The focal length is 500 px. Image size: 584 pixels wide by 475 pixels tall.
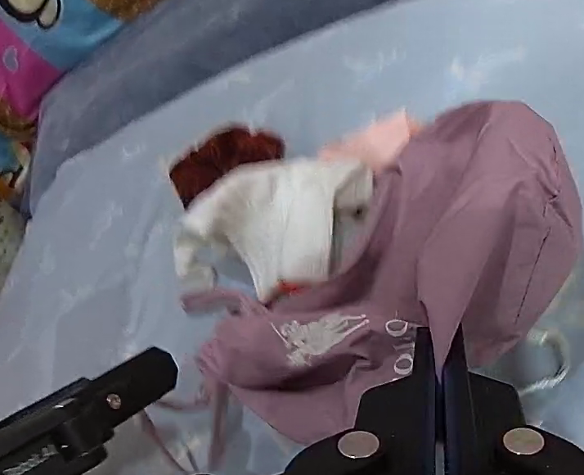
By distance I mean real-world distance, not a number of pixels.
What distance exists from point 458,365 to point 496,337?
3.3 centimetres

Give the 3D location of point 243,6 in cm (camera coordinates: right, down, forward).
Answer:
(-7.9, -29.9, 62.4)

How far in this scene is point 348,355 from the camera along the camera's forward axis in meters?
0.147

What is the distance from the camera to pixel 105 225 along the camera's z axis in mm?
422

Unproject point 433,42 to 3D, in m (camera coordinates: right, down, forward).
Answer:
(0.092, -0.135, 0.323)

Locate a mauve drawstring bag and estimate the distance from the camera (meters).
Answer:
[476, 236], 0.121 meters

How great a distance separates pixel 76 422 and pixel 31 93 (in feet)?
3.006

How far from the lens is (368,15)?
0.395m

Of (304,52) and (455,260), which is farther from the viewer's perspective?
(304,52)

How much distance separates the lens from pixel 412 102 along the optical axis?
11.58 inches

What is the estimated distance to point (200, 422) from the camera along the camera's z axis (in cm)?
24.2

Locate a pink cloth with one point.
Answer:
(373, 137)

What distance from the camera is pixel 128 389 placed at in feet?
0.567

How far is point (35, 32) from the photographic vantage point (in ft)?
2.592

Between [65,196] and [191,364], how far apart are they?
0.345m

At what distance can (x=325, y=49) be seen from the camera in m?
0.392

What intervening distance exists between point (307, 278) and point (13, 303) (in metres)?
0.388

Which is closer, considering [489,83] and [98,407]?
[98,407]

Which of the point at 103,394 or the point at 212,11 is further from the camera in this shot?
the point at 212,11
